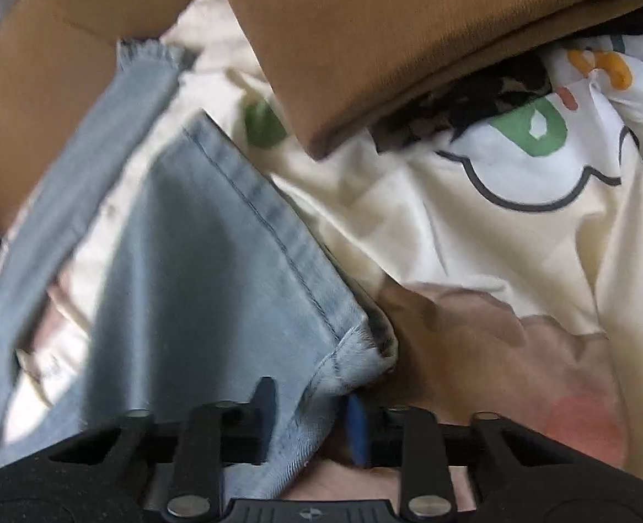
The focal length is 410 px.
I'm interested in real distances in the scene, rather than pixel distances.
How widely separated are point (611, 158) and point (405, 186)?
9.5cm

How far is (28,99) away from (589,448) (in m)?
0.71

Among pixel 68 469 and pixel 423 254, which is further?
pixel 423 254

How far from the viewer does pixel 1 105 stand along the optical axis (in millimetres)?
459

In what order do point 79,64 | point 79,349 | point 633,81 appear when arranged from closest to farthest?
1. point 633,81
2. point 79,349
3. point 79,64

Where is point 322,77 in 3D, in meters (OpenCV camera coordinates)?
(0.001, -0.080, 0.167)

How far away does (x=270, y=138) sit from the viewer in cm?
24.5

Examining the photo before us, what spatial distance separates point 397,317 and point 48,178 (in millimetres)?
552

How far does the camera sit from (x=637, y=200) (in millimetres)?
123

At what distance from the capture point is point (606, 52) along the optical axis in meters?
0.15

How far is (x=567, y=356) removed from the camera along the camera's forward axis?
0.12 metres

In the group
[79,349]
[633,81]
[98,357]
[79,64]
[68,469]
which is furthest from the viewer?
[79,64]

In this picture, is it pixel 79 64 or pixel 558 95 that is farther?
pixel 79 64

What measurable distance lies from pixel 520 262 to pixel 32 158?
2.436 feet

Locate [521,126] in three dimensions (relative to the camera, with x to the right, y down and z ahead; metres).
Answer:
(0.089, -0.062, 0.164)

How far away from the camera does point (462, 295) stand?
15.2cm

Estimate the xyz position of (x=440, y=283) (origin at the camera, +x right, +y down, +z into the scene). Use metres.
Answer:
(0.046, 0.008, 0.155)

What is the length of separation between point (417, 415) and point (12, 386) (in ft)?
1.63

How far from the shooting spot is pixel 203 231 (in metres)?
0.20

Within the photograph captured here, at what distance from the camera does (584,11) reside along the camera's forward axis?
12.8cm

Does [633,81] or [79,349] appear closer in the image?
[633,81]

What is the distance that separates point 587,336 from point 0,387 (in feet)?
1.92

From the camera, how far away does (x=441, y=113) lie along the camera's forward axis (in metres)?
0.18
